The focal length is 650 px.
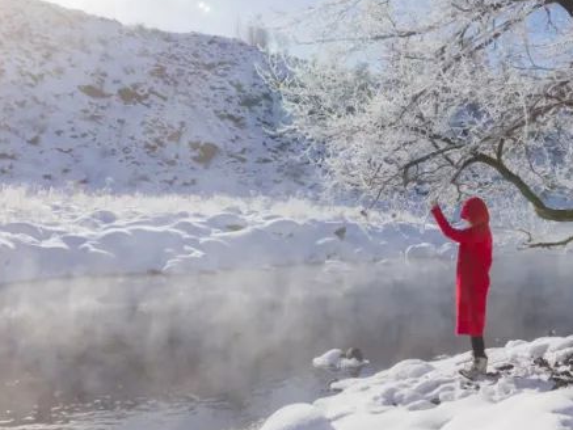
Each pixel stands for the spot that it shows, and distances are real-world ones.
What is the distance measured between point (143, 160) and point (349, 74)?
29941 mm

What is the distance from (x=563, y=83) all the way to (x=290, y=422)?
3.21 m

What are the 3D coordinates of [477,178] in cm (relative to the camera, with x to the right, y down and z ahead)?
(202, -38, 655)

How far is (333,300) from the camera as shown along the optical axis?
1338 cm

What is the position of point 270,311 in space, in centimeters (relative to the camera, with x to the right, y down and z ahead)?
(-19, 169, 1237)

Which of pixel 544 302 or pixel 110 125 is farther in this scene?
pixel 110 125

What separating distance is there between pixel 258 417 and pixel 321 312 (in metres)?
5.40

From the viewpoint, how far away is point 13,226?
1749cm

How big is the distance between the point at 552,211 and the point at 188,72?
41.4 metres

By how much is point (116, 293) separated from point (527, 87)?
36.6ft

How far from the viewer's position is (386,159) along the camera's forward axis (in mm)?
5974

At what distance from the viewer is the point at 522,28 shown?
454 cm

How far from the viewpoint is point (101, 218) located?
20.2 meters

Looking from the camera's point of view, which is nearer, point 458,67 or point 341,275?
point 458,67

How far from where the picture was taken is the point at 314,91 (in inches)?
248

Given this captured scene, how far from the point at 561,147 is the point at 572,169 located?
1.06ft

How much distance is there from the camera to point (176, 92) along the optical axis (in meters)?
42.1

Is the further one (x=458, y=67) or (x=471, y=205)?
(x=471, y=205)

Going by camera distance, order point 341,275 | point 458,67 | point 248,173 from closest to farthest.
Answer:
1. point 458,67
2. point 341,275
3. point 248,173

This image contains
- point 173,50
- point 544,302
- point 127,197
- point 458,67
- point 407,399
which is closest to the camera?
point 458,67

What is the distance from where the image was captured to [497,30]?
4677 mm

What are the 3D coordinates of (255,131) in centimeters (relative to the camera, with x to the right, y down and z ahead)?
(-177, -541, 4152)

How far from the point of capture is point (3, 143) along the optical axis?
32541 mm
